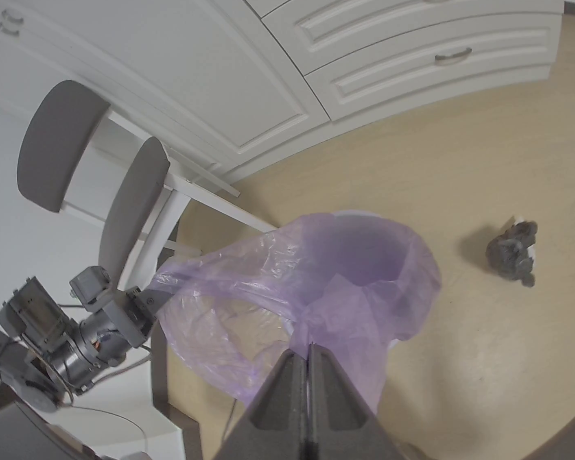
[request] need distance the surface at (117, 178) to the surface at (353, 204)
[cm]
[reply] 102.3
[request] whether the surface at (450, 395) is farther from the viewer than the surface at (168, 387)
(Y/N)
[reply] N
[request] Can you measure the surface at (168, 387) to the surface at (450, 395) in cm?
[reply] 118.8
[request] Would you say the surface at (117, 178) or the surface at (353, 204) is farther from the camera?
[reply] surface at (117, 178)
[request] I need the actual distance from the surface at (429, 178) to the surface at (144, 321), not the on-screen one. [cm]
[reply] 63.7
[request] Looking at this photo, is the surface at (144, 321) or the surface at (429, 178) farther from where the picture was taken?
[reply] surface at (429, 178)
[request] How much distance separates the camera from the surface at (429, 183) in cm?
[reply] 47.3
